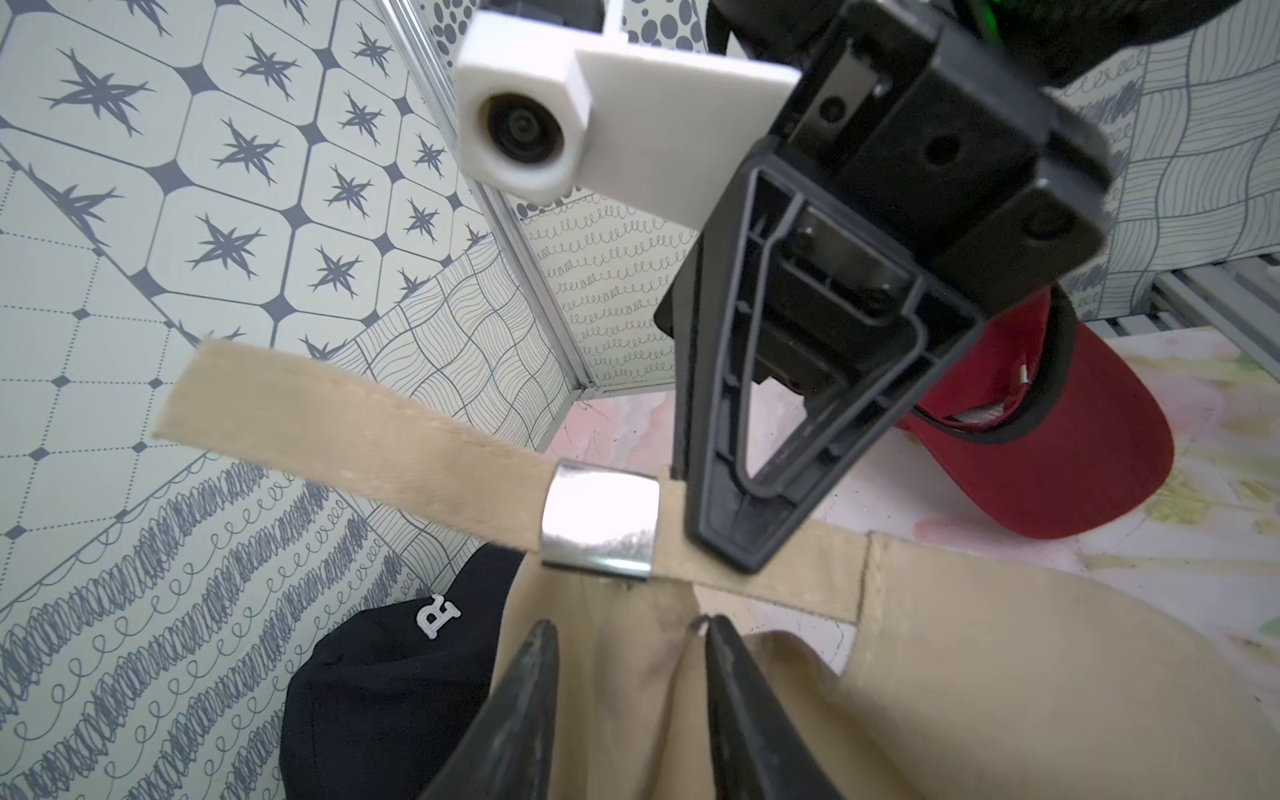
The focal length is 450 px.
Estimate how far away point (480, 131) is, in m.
0.115
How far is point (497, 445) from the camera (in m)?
0.078
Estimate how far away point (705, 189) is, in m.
0.138
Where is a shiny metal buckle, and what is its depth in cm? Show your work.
Pixel: (598, 522)
Endpoints: (544, 510), (656, 530)
Span in the image = √((656 - 544)² + (530 - 510)²) = 114 px
Actual span ≈ 2.1 cm
Depth = focal length × actual span / span in the image = 450 × 2.1 / 114 = 8.3 cm
